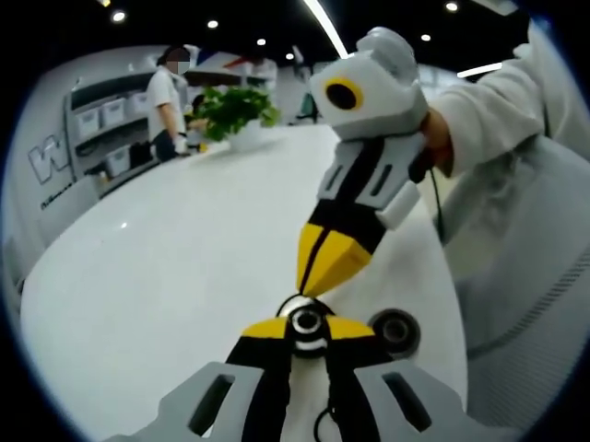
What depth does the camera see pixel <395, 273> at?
Looks like 17.5 cm.
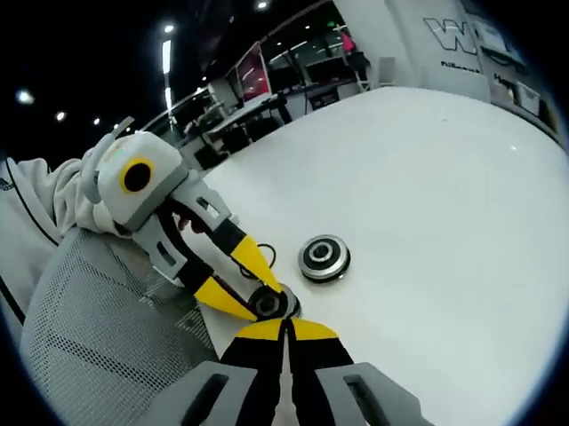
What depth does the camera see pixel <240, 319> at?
Looks like 15.5 cm.
